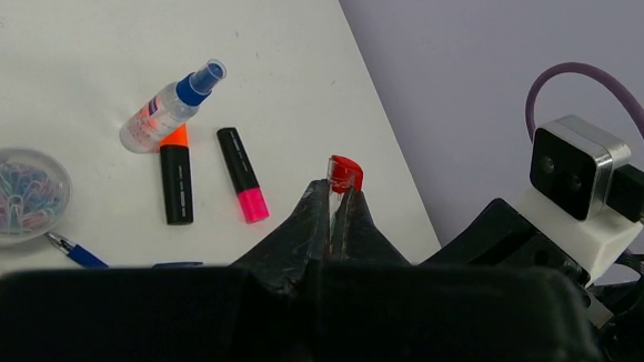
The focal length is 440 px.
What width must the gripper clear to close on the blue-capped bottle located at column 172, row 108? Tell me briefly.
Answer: 1.2 inches wide.
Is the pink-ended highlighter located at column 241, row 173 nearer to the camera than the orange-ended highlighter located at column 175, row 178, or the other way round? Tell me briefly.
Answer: It's the orange-ended highlighter.
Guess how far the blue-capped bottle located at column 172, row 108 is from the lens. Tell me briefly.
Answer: Its depth is about 13.4 inches.
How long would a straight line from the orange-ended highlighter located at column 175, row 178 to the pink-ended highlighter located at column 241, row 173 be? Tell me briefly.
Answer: It's about 3.0 inches.
